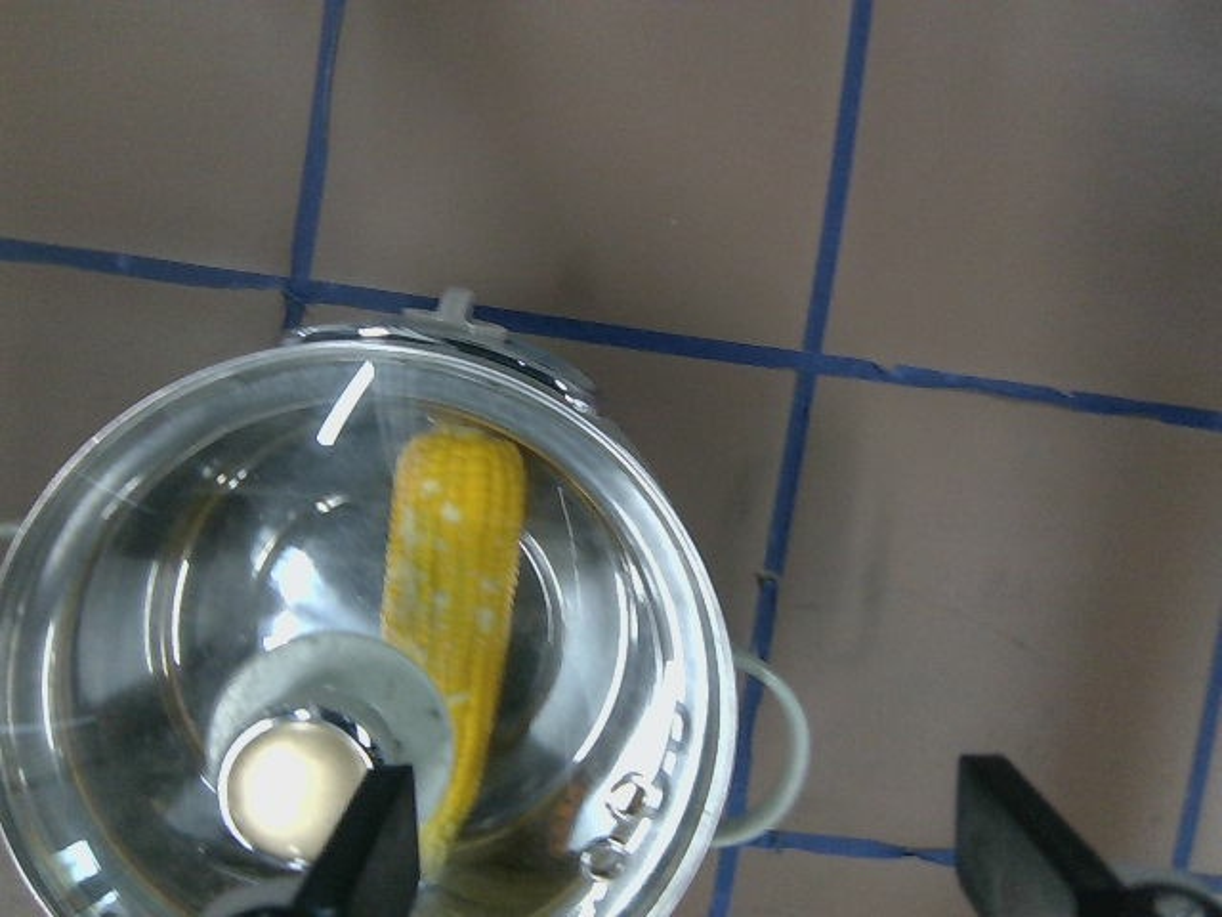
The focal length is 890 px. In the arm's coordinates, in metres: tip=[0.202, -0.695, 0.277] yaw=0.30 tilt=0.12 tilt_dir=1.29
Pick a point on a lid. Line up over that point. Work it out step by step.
Lid: at (231, 583)
Going straight down, the gripper lands at: (614, 591)
Error right in the picture: about -0.160 m
Error up in the picture: about 0.007 m
Picture right, in the arm's axes = (cos(yaw), sin(yaw)) = (cos(0.30), sin(0.30)) = (0.955, 0.296)
Picture up, in the arm's axes = (-sin(yaw), cos(yaw)) = (-0.296, 0.955)
Move = error right * picture right + error up * picture up = -0.160 * (0.955, 0.296) + 0.007 * (-0.296, 0.955) = (-0.155, -0.041) m
New position = tip + move = (0.202, -0.695) + (-0.155, -0.041) = (0.047, -0.736) m
Distance to move = sqrt((-0.155)^2 + (-0.041)^2) = 0.160 m
Lined up already (within 0.02 m)? 0.160 >= 0.02, so no
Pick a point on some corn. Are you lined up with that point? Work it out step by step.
Corn: at (461, 476)
Going straight down, the gripper lands at: (614, 591)
Error right in the picture: about -0.058 m
Error up in the picture: about 0.050 m
Picture right, in the arm's axes = (cos(yaw), sin(yaw)) = (cos(0.30), sin(0.30)) = (0.955, 0.296)
Picture up, in the arm's axes = (-sin(yaw), cos(yaw)) = (-0.296, 0.955)
Move = error right * picture right + error up * picture up = -0.058 * (0.955, 0.296) + 0.050 * (-0.296, 0.955) = (-0.070, 0.031) m
New position = tip + move = (0.202, -0.695) + (-0.070, 0.031) = (0.132, -0.664) m
Distance to move = sqrt((-0.070)^2 + 0.031^2) = 0.077 m
Lined up (within 0.02 m)? 0.077 >= 0.02, so no
